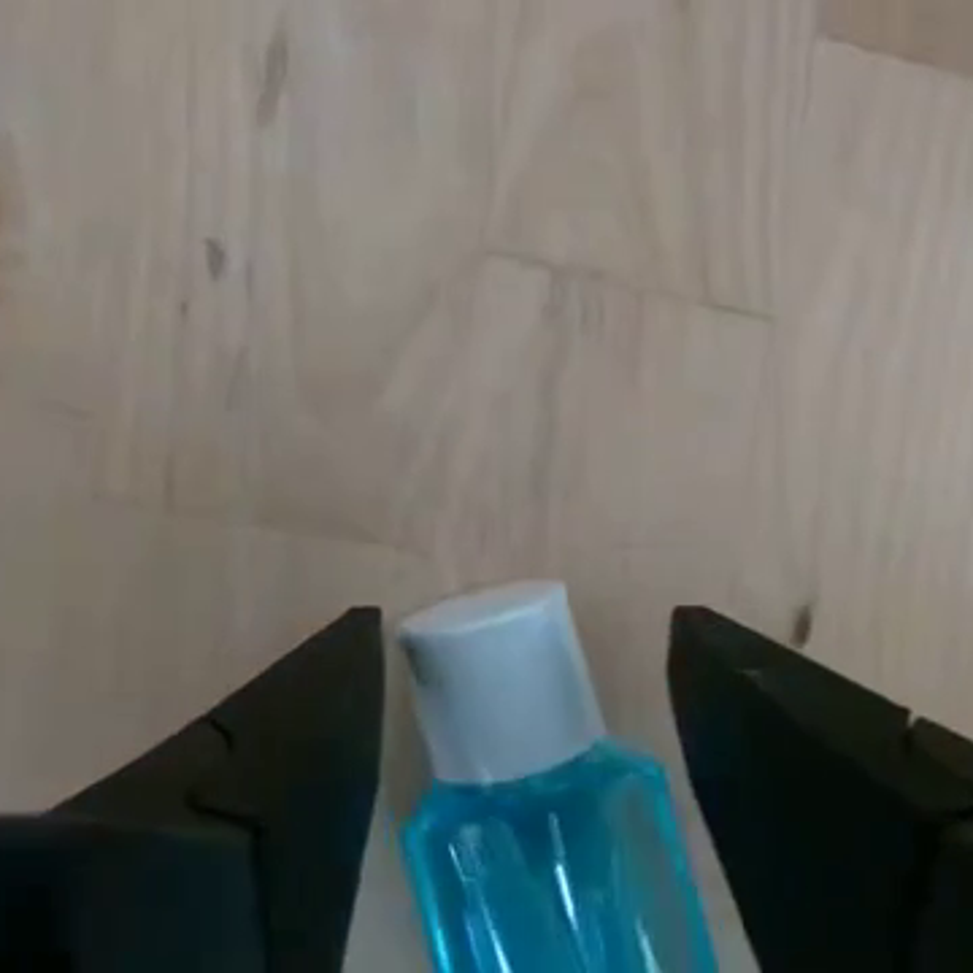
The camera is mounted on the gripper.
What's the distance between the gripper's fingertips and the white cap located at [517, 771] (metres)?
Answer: The distance separating the white cap located at [517, 771] from the fingertips is 0.016 m.
